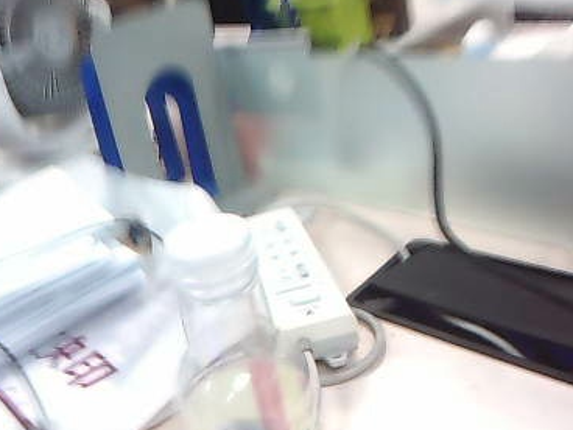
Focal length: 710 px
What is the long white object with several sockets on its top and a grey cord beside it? A power strip
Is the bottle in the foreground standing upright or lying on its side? Standing upright
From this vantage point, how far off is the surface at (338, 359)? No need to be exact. around 51 cm
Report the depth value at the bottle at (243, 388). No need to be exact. around 30 cm
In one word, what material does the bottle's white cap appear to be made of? Plastic
